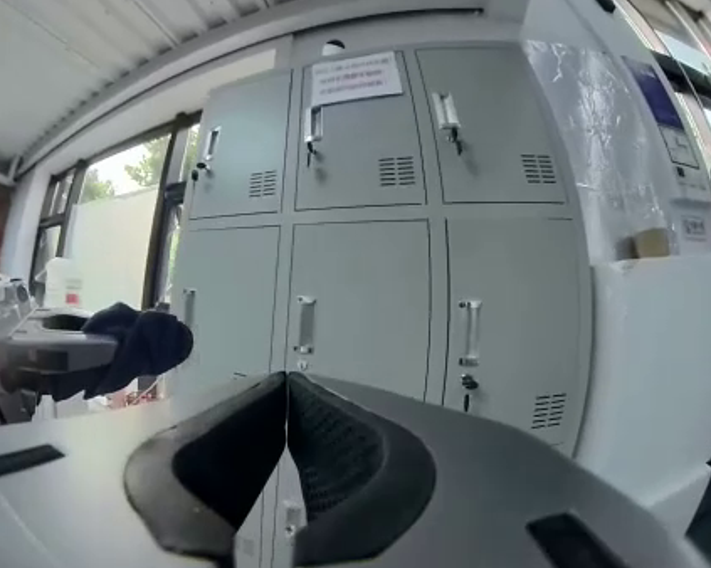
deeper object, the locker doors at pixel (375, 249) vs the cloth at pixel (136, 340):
The locker doors
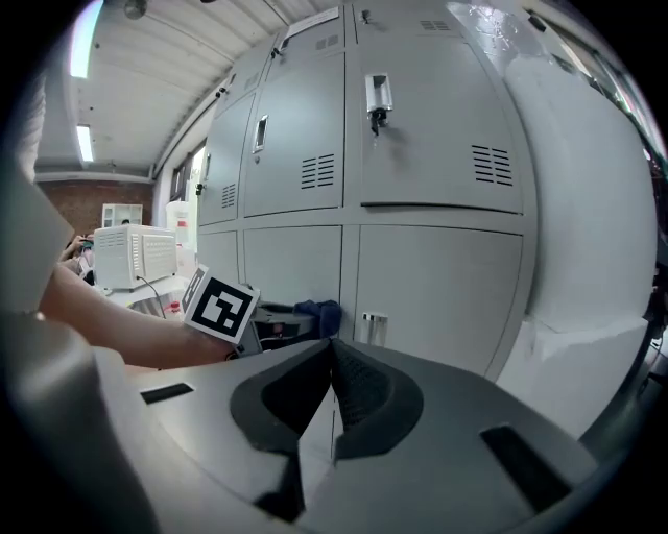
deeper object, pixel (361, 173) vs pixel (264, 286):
Pixel (264, 286)
